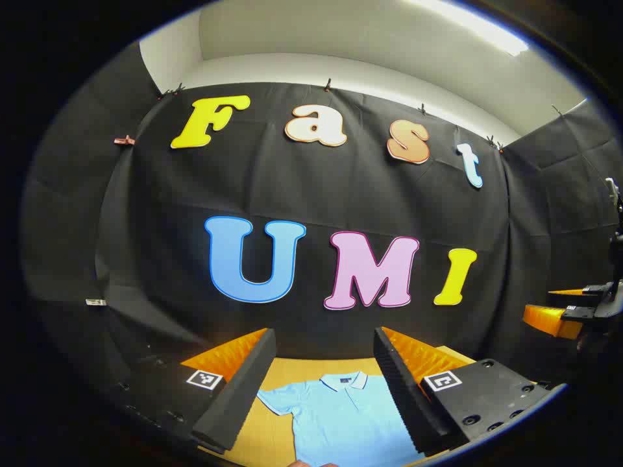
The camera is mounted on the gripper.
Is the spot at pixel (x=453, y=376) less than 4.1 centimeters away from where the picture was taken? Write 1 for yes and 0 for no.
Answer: 0
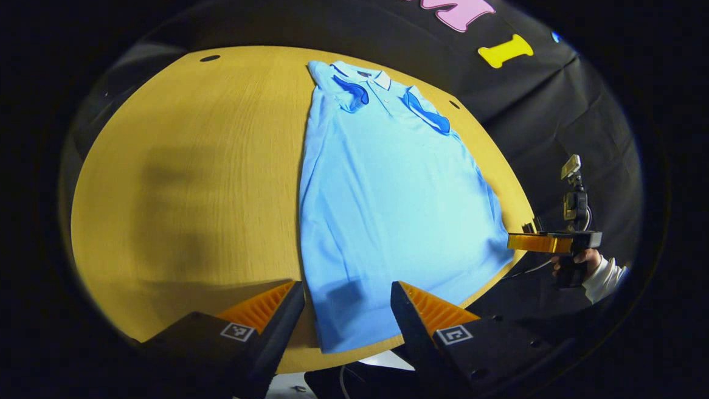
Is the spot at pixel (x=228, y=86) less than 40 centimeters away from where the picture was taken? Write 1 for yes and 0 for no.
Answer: 1
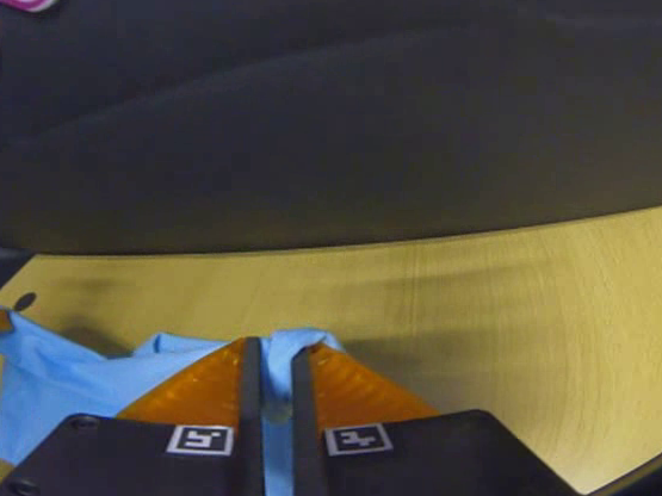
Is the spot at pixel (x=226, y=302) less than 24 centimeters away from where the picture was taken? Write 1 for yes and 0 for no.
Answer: 0
